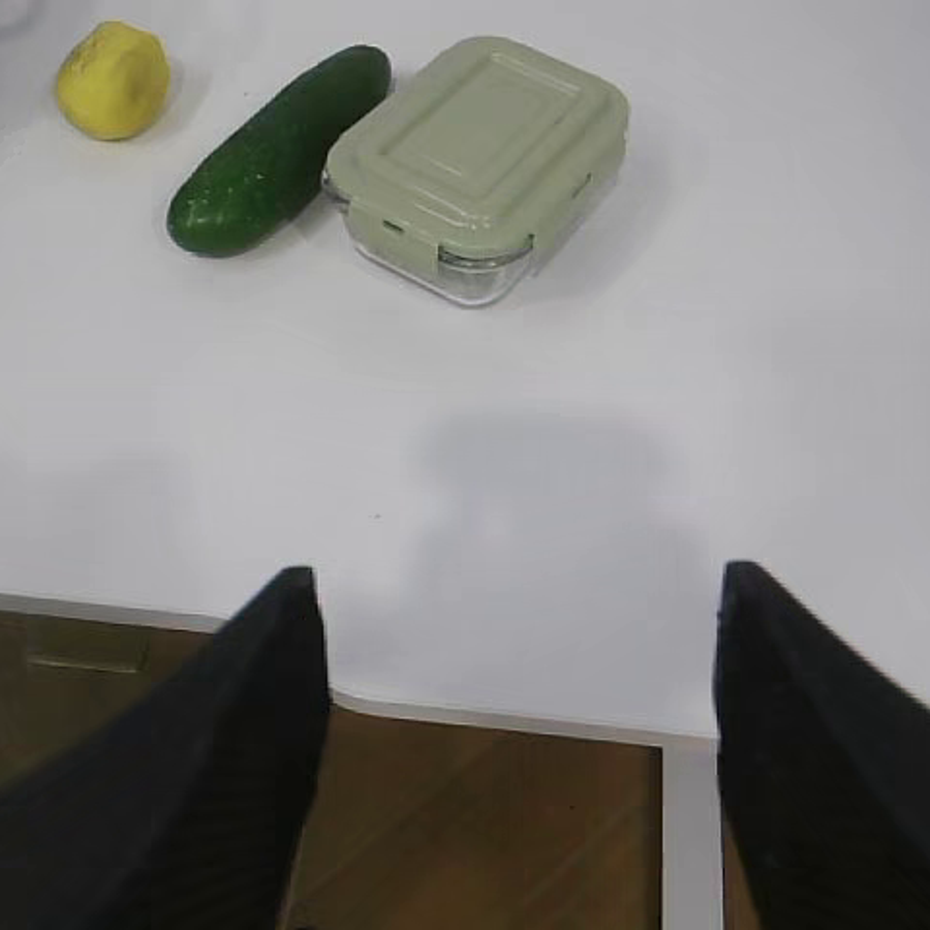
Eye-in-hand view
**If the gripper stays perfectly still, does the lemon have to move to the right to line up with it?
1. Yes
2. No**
1

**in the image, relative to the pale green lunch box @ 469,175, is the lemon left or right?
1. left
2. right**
1

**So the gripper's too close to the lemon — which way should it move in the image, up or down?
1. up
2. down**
2

